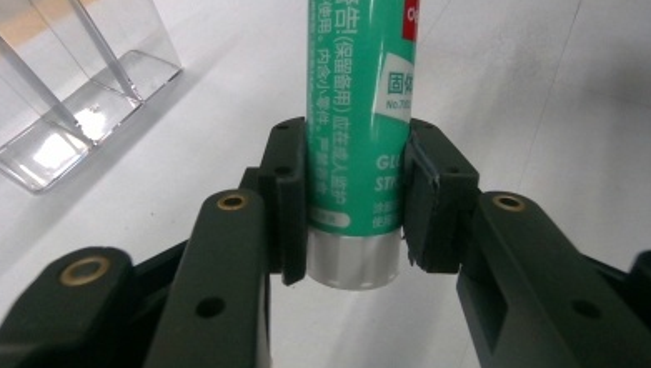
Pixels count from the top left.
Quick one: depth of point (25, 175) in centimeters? 19.6 centimeters
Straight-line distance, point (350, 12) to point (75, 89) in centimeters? 18.5 centimeters
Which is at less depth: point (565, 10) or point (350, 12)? Point (350, 12)
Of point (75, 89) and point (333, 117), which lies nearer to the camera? Point (333, 117)
